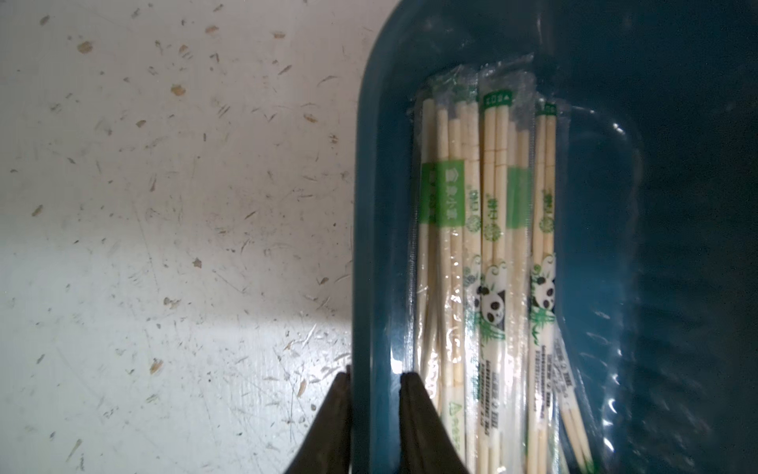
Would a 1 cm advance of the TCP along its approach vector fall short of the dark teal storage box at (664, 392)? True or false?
true
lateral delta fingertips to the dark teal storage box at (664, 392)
146 mm to the right
